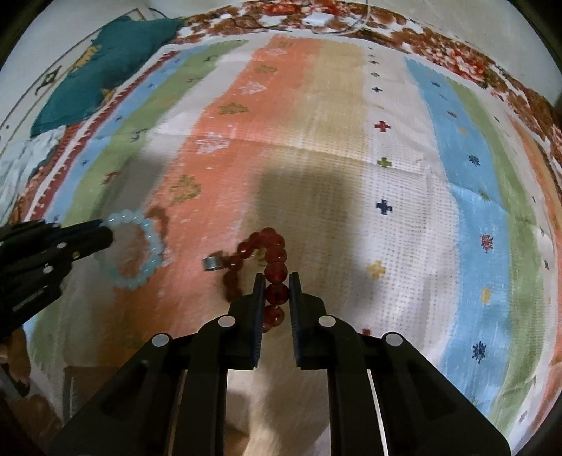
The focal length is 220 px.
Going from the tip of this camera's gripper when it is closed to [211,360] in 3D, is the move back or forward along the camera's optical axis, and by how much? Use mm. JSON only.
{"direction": "back", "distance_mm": 72}

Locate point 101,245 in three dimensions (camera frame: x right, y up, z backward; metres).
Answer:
(-0.136, -0.012, -0.123)

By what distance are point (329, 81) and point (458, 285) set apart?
0.320 meters

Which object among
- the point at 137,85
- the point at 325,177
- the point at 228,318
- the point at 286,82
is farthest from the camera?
the point at 137,85

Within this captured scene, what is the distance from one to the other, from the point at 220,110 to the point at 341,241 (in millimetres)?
230

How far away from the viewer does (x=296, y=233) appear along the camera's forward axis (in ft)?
0.576

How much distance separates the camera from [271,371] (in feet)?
0.431

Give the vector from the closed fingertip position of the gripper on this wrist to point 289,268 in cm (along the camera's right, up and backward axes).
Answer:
(0.6, 0.7, -3.5)

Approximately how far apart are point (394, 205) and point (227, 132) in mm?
197

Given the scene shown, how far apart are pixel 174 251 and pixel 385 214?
0.189 metres

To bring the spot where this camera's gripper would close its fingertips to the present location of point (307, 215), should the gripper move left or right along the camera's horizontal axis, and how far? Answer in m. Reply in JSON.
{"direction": "right", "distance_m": 0.022}

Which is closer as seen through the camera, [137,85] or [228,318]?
[228,318]

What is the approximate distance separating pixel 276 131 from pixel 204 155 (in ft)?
0.282

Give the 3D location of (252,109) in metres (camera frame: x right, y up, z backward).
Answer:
(-0.036, 0.155, -0.247)

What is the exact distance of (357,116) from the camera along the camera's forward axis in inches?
9.08

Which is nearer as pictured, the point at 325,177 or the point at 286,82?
the point at 325,177

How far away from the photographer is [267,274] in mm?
122

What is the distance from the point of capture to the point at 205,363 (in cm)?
5.6

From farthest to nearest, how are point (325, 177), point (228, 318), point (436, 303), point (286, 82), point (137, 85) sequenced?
point (137, 85) > point (286, 82) > point (325, 177) > point (436, 303) > point (228, 318)

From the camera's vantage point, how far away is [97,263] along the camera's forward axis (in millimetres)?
172

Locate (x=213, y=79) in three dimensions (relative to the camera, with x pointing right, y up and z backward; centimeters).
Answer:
(-11.6, 26.2, -29.7)

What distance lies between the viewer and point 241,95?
0.265 m

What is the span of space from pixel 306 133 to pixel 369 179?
0.286 feet

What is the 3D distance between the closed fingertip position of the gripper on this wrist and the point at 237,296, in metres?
0.046

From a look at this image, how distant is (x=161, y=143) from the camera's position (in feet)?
0.776

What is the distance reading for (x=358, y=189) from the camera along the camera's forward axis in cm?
18.7

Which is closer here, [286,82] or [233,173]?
[233,173]
